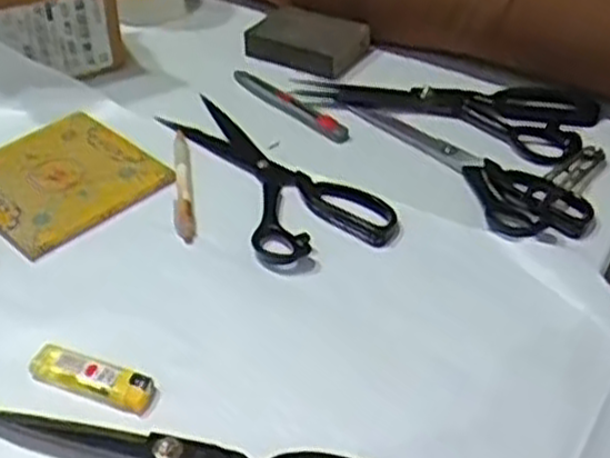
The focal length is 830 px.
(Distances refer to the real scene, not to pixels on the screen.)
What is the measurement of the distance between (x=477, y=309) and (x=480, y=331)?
16 mm

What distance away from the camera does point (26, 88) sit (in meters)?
0.701

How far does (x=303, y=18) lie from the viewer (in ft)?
2.575

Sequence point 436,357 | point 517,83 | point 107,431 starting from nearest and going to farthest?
point 107,431
point 436,357
point 517,83

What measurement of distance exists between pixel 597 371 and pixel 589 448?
0.054 meters

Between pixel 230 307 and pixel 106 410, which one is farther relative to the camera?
pixel 230 307

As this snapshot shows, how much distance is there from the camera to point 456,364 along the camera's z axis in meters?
0.495

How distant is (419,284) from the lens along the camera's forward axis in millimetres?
539

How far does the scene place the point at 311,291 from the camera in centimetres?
53.5

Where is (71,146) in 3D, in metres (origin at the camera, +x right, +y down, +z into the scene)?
(-0.186, -0.066, 0.655)

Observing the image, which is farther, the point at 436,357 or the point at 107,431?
the point at 436,357

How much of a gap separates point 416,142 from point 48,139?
29.7cm

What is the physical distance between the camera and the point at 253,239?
0.567 m

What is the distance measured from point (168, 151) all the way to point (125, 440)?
27.2 cm

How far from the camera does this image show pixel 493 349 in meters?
0.508

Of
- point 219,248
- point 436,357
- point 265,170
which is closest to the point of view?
point 436,357

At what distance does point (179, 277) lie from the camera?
1.795 ft

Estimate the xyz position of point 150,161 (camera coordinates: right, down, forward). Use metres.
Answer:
(-0.119, -0.052, 0.636)

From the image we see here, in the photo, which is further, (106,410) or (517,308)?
(517,308)

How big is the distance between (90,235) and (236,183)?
11.5 cm

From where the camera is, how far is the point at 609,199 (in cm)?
59.6

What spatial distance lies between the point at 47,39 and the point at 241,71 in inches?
6.75

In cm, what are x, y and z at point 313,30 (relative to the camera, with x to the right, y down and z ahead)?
(0.8, -18.7, 78.5)
